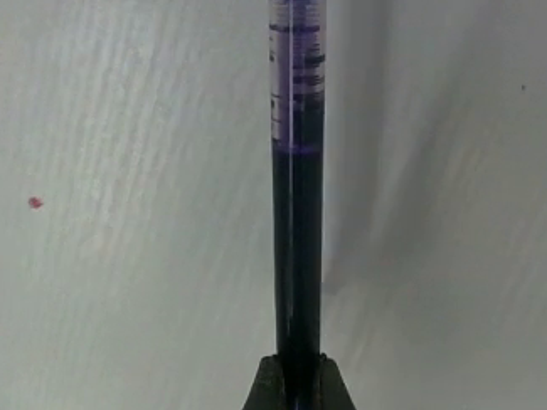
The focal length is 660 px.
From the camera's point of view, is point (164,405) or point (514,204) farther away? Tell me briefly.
For point (514,204) versus point (164,405), the deeper object is point (164,405).
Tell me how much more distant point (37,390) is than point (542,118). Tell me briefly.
The additional distance from the camera to point (37,390), beyond point (542,118), is 3.7 cm.
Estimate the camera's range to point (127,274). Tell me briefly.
Point (127,274) has a depth from the camera of 17.2 cm.
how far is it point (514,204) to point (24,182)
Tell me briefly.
Between point (514,204) and point (24,182), the distance is 11.9 cm.
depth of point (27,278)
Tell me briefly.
Point (27,278) is at a depth of 17.5 cm.
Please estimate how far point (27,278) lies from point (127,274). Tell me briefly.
The distance from point (27,278) to point (127,274) is 2.7 cm.
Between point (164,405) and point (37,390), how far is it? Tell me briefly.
A straight line from point (37,390) to point (164,405) would be 3.6 cm long.
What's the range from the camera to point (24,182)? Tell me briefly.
The estimated depth of point (24,182) from the camera is 16.7 cm.
